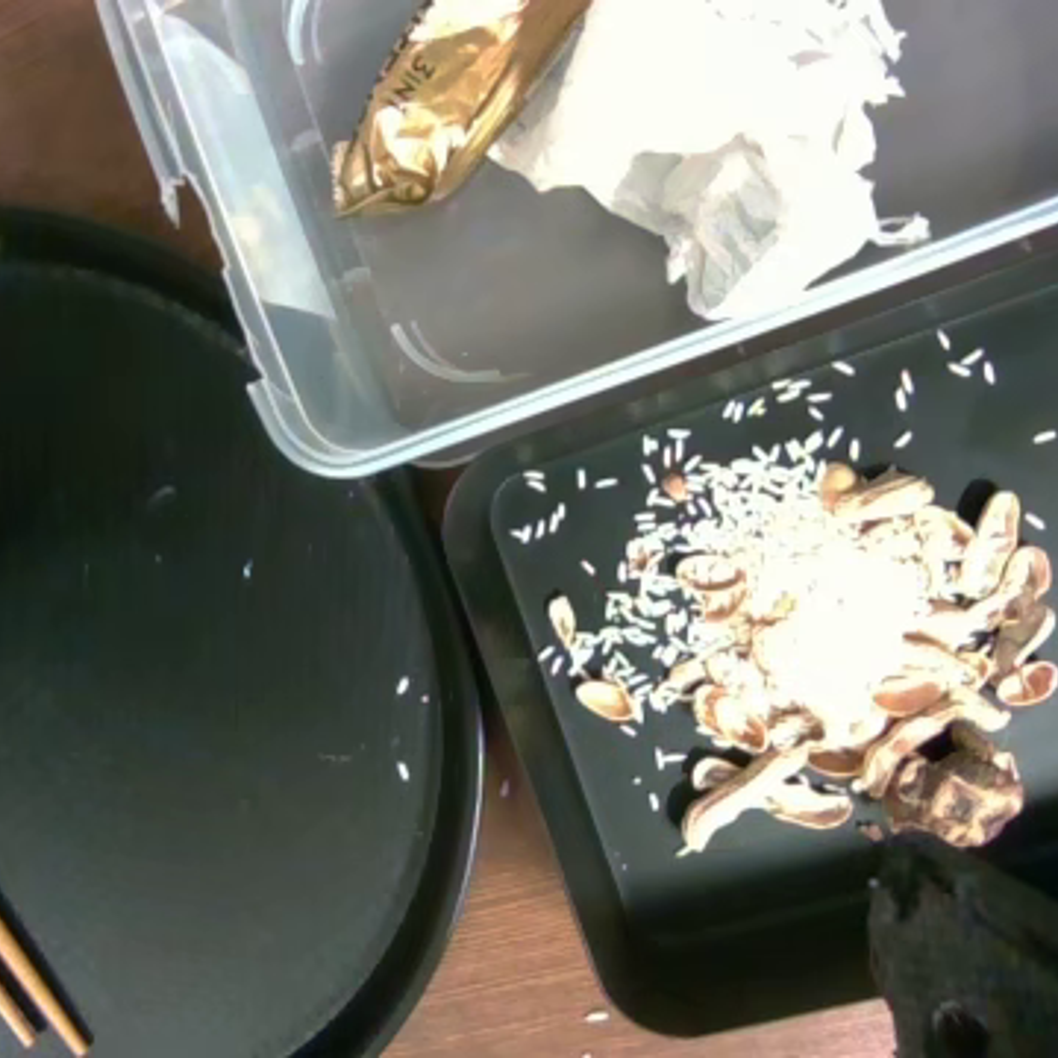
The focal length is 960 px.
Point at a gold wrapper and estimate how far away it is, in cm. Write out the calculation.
Position in the image: (471, 57)
Edges: (391, 58), (499, 130)
Span in pixels = sqrt((499 - 391)^2 + (130 - 58)^2) = 130 px
True span: about 3.8 cm
Distance from the camera = focal length * true span / span in pixels = 960 * 3.8 / 130 = 28.1 cm
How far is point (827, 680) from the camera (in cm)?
29.4
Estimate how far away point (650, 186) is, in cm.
28.1
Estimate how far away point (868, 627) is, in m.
0.29
